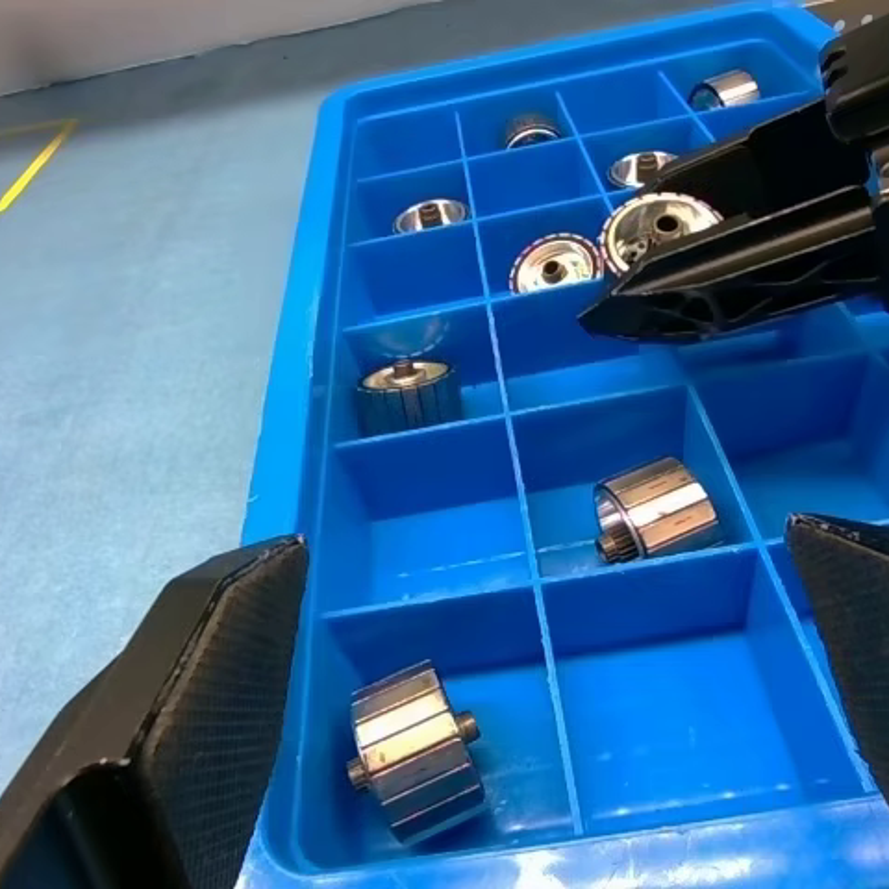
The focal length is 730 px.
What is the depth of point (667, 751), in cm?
16.5
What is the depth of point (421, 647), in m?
0.17
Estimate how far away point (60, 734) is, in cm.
6.2
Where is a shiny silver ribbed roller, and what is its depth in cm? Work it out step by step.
Position in the image: (654, 510)
Edge pixels: (598, 520), (709, 496)
Span in pixels = √((709 - 598)² + (520 - 496)²) = 114 px
Actual span ≈ 2.8 cm
Distance from the camera = focal length · actual span / span in pixels = 730 · 2.8 / 114 = 17.9 cm
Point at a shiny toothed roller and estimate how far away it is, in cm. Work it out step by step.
Position in the image: (415, 767)
Edge pixels: (379, 680), (449, 829)
Span in pixels = √((449 - 379)² + (829 - 680)²) = 165 px
Actual span ≈ 3.3 cm
Distance from the camera = focal length · actual span / span in pixels = 730 · 3.3 / 165 = 14.6 cm
